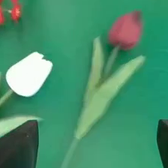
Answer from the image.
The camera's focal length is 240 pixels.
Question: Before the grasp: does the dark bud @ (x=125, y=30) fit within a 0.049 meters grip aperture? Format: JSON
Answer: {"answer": true}

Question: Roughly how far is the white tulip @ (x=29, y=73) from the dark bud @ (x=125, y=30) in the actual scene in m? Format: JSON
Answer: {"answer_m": 0.116}

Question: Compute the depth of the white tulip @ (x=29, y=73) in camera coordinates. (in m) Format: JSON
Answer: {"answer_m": 0.249}

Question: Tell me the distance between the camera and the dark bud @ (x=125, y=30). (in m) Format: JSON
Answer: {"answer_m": 0.271}

